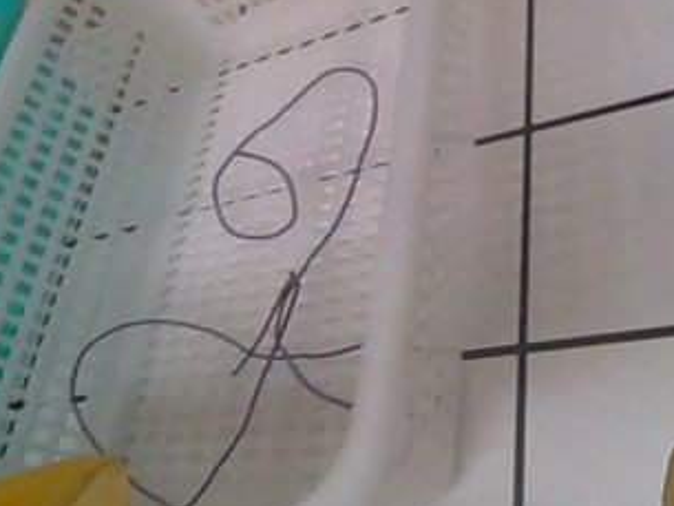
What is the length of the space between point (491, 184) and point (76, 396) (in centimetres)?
22.1

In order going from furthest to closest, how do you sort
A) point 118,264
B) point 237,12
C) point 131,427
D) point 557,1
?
point 237,12 > point 118,264 > point 131,427 > point 557,1

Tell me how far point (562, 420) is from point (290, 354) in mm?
128

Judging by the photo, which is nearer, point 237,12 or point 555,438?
point 555,438

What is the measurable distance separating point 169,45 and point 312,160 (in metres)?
0.143

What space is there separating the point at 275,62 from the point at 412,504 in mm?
274

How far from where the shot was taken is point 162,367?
1.416ft

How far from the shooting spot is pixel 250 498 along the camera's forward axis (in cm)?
36.6

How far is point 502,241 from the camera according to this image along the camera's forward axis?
1.152 feet

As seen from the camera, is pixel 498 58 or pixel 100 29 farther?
pixel 100 29

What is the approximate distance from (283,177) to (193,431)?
13.1cm

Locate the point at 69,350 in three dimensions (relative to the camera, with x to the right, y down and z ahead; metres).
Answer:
(-0.129, 0.046, 0.435)

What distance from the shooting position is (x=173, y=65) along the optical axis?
52.0 cm

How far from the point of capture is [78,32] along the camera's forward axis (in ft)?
1.574

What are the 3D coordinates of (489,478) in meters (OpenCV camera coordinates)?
(0.054, 0.079, 0.312)

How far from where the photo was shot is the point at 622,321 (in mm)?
308

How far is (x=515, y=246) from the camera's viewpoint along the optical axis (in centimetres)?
34.8

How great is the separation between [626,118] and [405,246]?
15.1 centimetres

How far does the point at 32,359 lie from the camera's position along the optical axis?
0.426 m

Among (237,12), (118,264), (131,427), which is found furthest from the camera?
(237,12)

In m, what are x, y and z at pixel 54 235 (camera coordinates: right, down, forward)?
(-0.142, -0.009, 0.446)

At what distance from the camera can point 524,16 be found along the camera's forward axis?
15.83 inches

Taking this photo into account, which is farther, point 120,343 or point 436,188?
point 120,343
